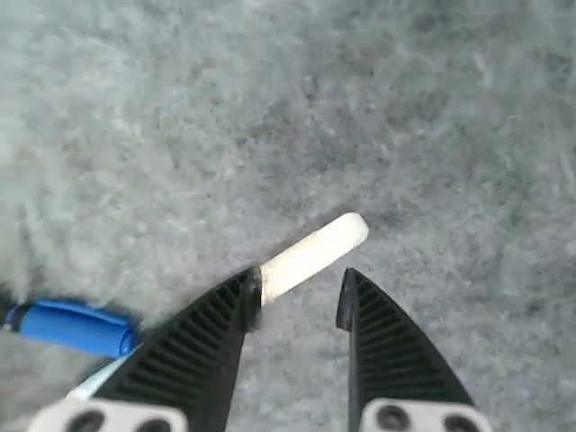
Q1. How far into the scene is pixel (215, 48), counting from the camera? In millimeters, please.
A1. I'd estimate 129 millimeters.

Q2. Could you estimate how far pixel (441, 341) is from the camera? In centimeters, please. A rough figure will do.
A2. Approximately 15 centimeters.

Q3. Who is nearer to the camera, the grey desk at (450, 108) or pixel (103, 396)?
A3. Pixel (103, 396) is closer.

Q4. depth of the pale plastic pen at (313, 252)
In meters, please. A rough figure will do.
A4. I'd estimate 0.14 meters.

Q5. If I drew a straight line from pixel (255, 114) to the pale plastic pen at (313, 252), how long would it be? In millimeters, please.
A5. approx 51 millimeters

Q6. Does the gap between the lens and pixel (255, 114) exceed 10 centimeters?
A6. yes

